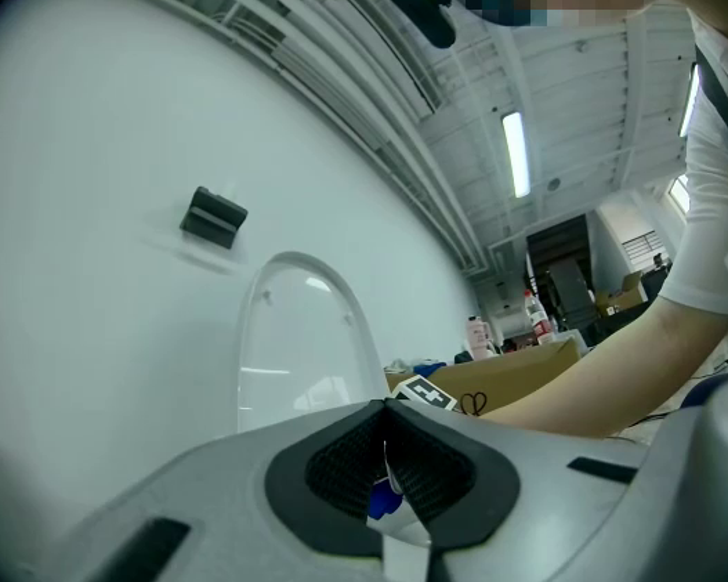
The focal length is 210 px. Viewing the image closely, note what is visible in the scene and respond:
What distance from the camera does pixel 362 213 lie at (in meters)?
1.39

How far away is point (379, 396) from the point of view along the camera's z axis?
1.734 feet

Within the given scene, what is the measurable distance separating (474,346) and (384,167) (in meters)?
1.74

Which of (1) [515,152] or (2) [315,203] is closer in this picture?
(2) [315,203]

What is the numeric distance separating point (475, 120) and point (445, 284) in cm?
190.6

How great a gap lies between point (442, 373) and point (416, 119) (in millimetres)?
2032

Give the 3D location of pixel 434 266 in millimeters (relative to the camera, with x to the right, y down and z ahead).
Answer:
(826, -297, 2364)

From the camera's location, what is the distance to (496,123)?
5.387 ft

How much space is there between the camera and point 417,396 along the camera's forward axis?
215 millimetres

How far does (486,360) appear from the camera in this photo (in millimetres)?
655

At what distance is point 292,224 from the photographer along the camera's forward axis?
85.1 cm

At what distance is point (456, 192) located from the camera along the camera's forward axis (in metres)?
2.58

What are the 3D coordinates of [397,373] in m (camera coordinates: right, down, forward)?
(0.147, 0.374, 0.891)

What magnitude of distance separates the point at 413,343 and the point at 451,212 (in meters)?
1.98

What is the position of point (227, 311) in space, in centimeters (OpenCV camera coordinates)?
(-38.6, 5.6, 53.3)

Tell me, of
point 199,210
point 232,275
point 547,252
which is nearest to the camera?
point 199,210

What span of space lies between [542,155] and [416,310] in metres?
2.60

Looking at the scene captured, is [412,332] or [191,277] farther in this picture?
[412,332]

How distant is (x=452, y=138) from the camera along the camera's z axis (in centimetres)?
189.9

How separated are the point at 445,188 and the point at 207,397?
2.55 metres

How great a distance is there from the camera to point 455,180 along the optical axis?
2398 mm

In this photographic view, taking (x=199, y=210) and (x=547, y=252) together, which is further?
(x=547, y=252)

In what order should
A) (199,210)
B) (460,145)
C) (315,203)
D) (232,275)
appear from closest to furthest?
(199,210), (232,275), (315,203), (460,145)
